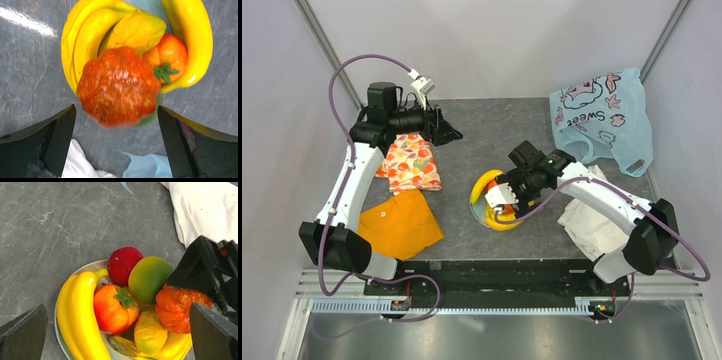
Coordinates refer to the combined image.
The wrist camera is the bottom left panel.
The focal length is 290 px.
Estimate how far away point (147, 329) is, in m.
0.401
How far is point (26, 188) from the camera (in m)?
0.510
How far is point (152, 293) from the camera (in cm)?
42.1
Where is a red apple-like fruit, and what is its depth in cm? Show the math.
Position in the image: (124, 263)
Edge pixels: (109, 257), (132, 269)
Apparent span = √((132 − 109)² + (269 − 257)²) = 26 px
Actual span ≈ 4.3 cm
Depth = focal length × actual span ÷ apparent span = 290 × 4.3 ÷ 26 = 48.0 cm
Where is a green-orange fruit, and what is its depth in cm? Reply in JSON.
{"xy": [149, 278], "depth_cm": 41.7}
